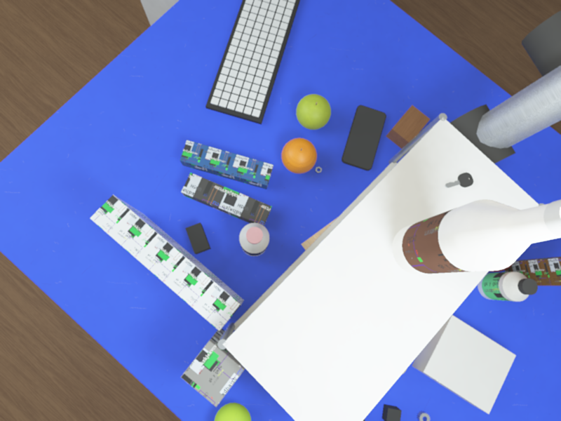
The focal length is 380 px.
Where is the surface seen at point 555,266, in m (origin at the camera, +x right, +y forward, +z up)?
(0.501, 0.702, -0.103)

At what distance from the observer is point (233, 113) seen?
33.63 inches

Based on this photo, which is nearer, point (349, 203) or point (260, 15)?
point (349, 203)

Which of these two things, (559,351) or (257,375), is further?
(559,351)

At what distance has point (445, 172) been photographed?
0.62 m

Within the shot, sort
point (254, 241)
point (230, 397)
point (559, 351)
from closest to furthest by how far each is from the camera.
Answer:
1. point (254, 241)
2. point (230, 397)
3. point (559, 351)

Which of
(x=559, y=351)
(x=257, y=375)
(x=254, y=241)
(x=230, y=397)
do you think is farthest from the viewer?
(x=559, y=351)

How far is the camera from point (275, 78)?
892 millimetres

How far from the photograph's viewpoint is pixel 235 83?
2.838 ft

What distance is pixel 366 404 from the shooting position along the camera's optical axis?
544 mm

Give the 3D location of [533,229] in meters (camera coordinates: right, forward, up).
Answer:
(0.214, 0.325, -0.016)

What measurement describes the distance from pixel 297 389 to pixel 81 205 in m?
0.58

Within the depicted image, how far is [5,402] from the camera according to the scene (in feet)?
5.03

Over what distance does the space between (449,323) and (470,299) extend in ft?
0.36

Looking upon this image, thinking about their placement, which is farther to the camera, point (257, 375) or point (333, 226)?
point (333, 226)

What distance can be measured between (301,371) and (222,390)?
0.13 metres

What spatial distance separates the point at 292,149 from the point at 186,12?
0.44 metres

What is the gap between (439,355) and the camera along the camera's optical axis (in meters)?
0.74

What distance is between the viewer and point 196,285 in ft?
2.02

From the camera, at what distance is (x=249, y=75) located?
0.87 m

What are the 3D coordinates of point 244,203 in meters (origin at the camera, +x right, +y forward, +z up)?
(-0.075, 0.794, 0.014)

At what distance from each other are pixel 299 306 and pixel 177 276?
0.20 m

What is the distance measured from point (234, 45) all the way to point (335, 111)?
278 mm
